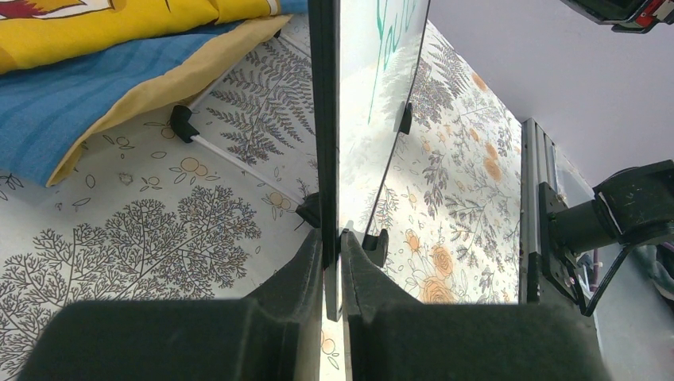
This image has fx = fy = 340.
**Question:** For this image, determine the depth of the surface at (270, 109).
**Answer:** ~277 millimetres

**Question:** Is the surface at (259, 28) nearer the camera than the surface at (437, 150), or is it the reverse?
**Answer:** the surface at (259, 28)

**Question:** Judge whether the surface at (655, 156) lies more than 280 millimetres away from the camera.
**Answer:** yes

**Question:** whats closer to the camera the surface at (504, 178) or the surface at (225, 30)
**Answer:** the surface at (225, 30)

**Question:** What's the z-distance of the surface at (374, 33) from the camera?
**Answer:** ~118 millimetres

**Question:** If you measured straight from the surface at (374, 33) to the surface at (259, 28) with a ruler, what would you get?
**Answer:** ~192 millimetres

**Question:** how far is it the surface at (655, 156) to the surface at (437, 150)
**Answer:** ~556 millimetres

